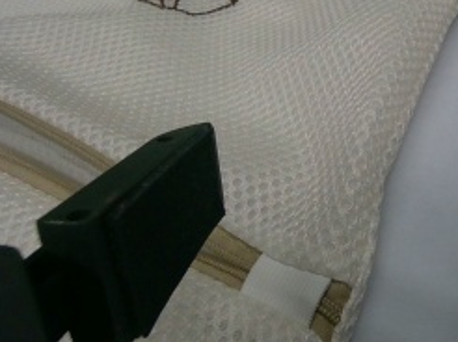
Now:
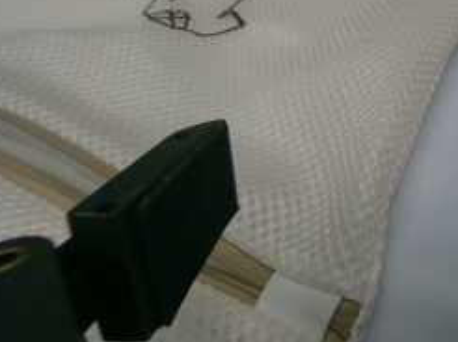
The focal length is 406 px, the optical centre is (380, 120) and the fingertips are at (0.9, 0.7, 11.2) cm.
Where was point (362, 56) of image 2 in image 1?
[355, 26]
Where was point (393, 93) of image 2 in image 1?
[387, 62]
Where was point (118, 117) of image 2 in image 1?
[105, 100]
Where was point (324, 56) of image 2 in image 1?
[317, 29]
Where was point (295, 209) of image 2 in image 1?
[283, 187]
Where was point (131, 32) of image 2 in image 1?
[119, 14]
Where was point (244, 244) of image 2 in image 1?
[230, 225]
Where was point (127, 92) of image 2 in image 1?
[114, 73]
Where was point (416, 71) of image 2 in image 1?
[412, 38]
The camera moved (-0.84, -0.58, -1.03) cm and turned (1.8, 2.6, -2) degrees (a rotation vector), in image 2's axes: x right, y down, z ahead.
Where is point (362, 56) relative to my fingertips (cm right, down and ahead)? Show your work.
Match in image 1: (355, 26)
Lens distortion: small
Corrected for the turn = (355, 26) rotated by (-1.8, -2.6, 2) degrees = (340, 38)
Disparity in x = 340 - 362 = -22 px
Pixels from centre = 340 - 380 = -40 px
Depth = (focal length * move right - pixels from centre * move ahead) / disparity = (406 * (-0.84) - (-40) * (-1.03)) / (-22) = (-341.04 - 41.2) / (-22) = -382.24 / (-22) = 17.4 cm
Right of the camera = (x - centre x) * depth / focal length = (362 - 380) * 17.4 / 406 = -0.8 cm
Down from the camera = (y - centre y) * depth / focal length = (56 - 120) * 17.4 / 406 = -2.7 cm
From the fingertips = (right, down, depth) - fingertips = (-0.8, -2.7, 17.4) - (0.9, 0.7, 11.2) = (-1.7, -3.4, 6.2) cm
Between the fingers? no
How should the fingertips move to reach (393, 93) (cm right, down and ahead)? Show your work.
Match in image 1: (387, 62)
Lens distortion: small
Corrected for the turn = (387, 62) rotated by (-1.8, -2.6, 2) degrees = (370, 75)
Disparity in x = 370 - 393 = -23 px
Pixels from centre = 370 - 380 = -10 px
Depth = (focal length * move right - pixels from centre * move ahead) / disparity = (406 * (-0.84) - (-10) * (-1.03)) / (-23) = (-341.04 - 10.3) / (-23) = -351.34 / (-23) = 15.3 cm
Right of the camera = (x - centre x) * depth / focal length = (393 - 380) * 15.3 / 406 = 0.5 cm
Down from the camera = (y - centre y) * depth / focal length = (93 - 120) * 15.3 / 406 = -1.0 cm
From the fingertips = (right, down, depth) - fingertips = (0.5, -1.0, 15.3) - (0.9, 0.7, 11.2) = (-0.4, -1.7, 4.1) cm
Between the fingers? no
